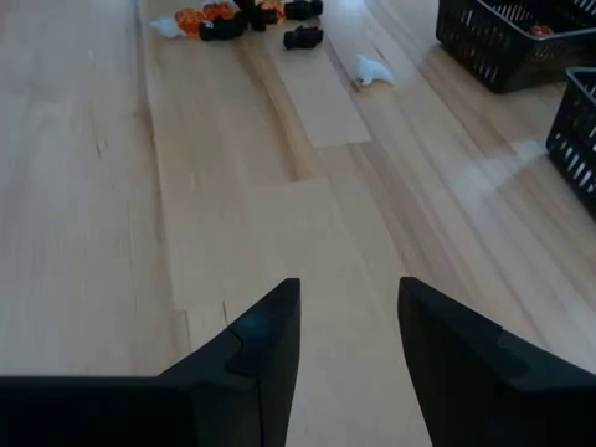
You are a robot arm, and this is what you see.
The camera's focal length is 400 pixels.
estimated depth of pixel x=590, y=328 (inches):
8
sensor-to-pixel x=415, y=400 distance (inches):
6
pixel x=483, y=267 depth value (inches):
8
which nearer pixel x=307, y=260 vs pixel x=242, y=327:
pixel x=242, y=327
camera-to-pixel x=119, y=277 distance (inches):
7
